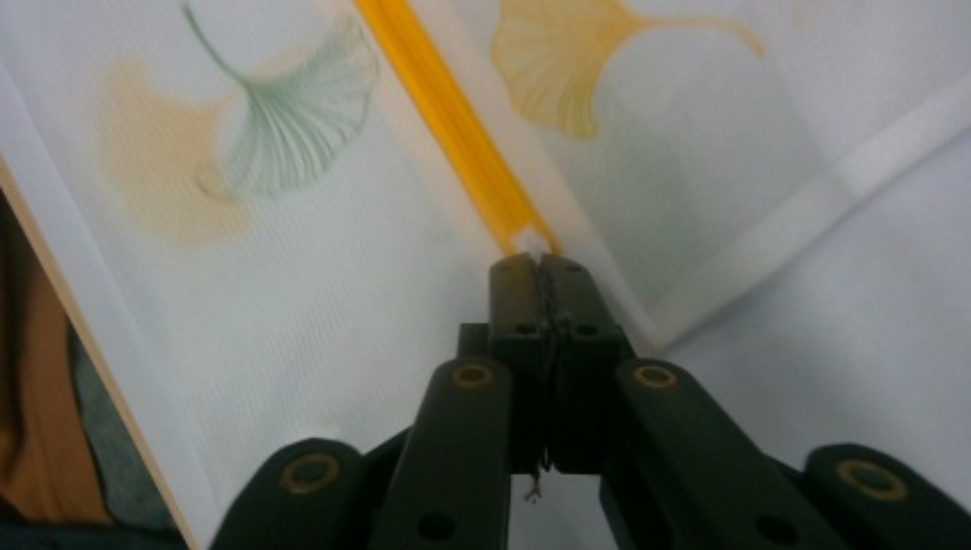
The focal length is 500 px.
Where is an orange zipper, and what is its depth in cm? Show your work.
Location: (452, 122)
Edge pixels: (439, 139), (477, 114)
Size in pixels = √((477 - 439)² + (139 - 114)²) = 45 px
Actual size ≈ 1.2 cm
Distance from the camera = focal length · actual size / size in pixels = 500 · 1.2 / 45 = 13.3 cm
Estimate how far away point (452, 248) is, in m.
0.127
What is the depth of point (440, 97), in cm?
13.4
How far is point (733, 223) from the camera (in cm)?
12.7
